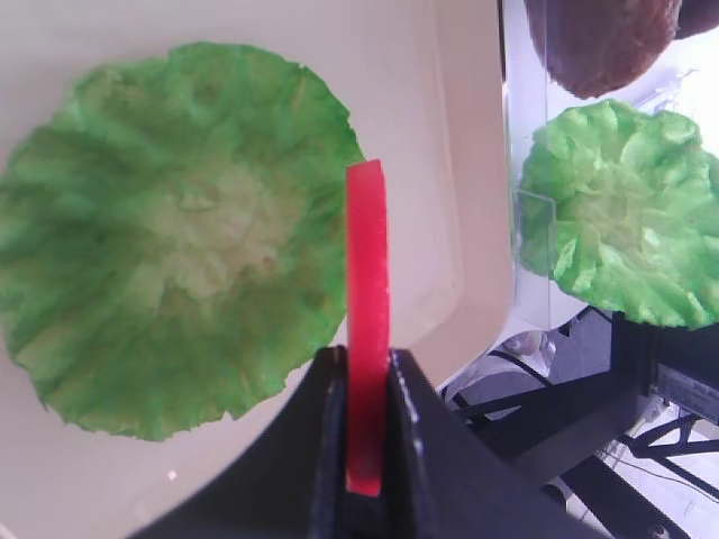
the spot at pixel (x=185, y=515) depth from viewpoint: 6.2 centimeters
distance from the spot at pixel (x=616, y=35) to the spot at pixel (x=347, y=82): 8.8 centimeters
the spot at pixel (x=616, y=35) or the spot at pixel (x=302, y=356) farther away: the spot at pixel (x=302, y=356)
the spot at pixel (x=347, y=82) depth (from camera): 19.7 centimeters
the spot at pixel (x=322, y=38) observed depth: 18.5 centimeters
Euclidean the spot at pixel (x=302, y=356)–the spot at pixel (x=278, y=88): 9.6 centimeters
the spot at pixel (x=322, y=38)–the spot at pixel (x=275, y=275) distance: 8.1 centimeters
